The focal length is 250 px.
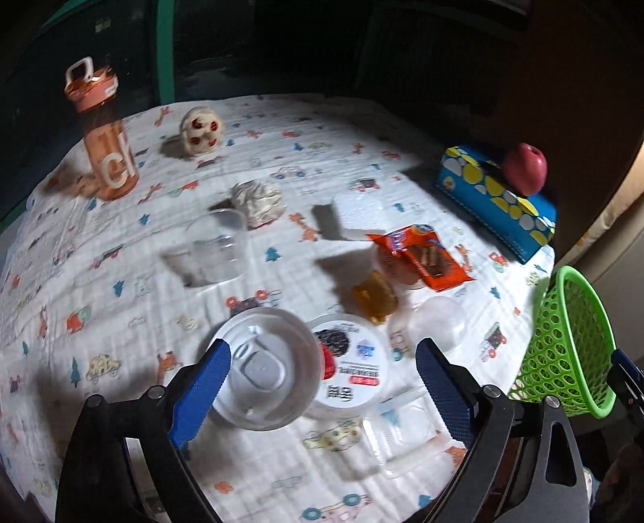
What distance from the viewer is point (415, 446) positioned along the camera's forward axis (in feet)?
0.524

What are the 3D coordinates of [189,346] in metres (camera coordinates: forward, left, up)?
(0.189, 0.116, -0.064)

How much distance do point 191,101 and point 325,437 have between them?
64.5 cm

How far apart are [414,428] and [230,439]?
15.1cm

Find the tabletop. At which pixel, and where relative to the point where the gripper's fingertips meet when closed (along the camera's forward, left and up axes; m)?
(121, 322), offset (0.054, 0.200, -0.014)

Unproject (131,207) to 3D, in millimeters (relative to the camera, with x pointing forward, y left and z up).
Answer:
(272, 276, 96)

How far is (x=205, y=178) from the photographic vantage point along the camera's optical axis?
1.009ft

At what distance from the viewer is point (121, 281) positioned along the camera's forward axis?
0.208 meters

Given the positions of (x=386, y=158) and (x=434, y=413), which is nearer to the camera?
(x=434, y=413)

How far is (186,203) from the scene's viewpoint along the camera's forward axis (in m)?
0.286

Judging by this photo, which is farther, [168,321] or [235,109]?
[235,109]

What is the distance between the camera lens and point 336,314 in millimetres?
212

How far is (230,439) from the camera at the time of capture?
151 millimetres

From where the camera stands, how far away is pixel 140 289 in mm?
209

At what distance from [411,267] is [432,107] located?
64.8 cm

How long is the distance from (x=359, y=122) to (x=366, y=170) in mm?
256

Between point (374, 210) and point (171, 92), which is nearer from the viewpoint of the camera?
point (374, 210)

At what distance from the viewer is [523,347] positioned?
22.4cm
